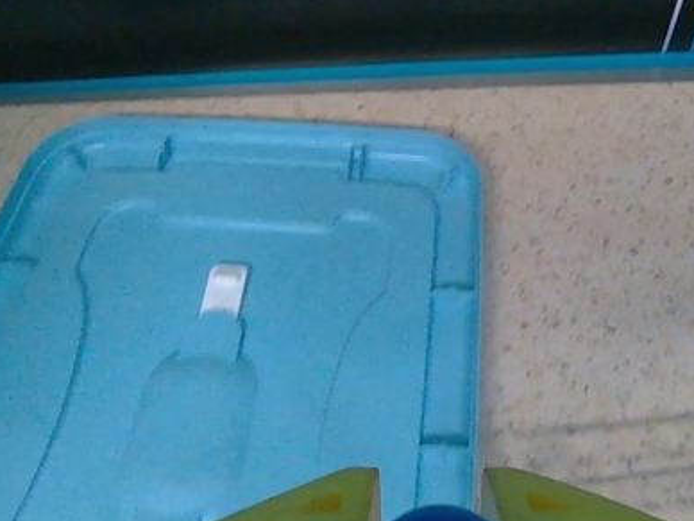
Input: How much is the distance from the spot at pixel (313, 333) to the spot at pixel (669, 430)?
A: 25.9 cm
B: 16.5 cm
C: 40.6 cm
Output: B
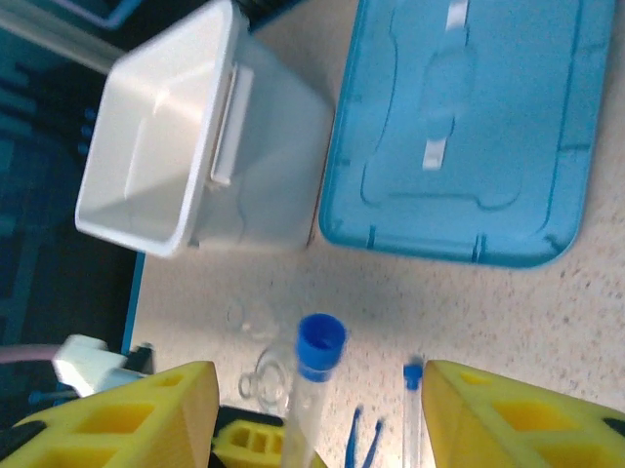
Input: How much is the distance from the spot at pixel (562, 307) to the spot at pixel (102, 85)?
A: 86.7 cm
B: 189.0 cm
Output: A
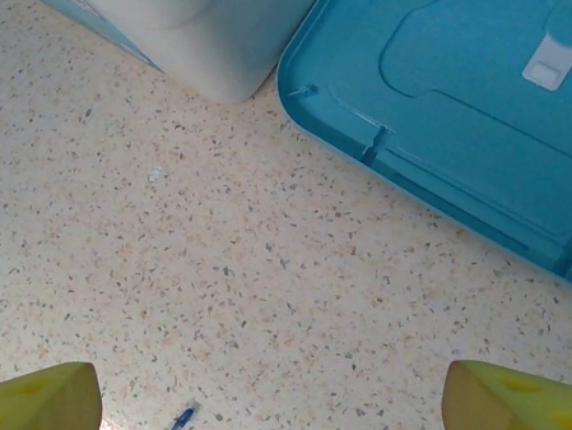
Input: How much is the distance from the spot at pixel (54, 258) to the spot at pixel (195, 27)?
A: 7.9 cm
B: 17.1 cm
C: 3.7 cm
Output: B
